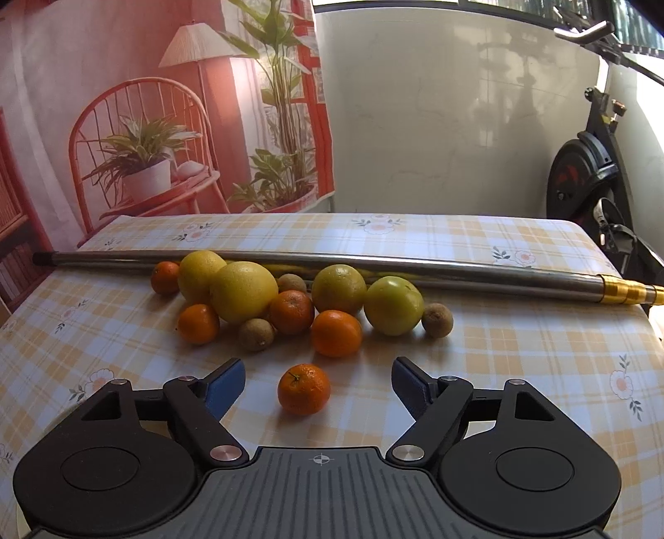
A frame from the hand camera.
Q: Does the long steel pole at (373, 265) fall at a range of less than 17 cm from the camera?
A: no
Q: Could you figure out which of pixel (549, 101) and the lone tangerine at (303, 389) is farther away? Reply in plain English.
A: Pixel (549, 101) sits farther back.
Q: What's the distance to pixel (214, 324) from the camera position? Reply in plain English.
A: Estimated at 25.6 cm.
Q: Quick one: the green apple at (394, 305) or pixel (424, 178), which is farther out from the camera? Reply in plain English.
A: Pixel (424, 178) is more distant.
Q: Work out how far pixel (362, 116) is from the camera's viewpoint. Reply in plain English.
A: I'd estimate 112.9 cm.
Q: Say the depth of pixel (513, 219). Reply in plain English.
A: It's roughly 38.1 cm from the lens.
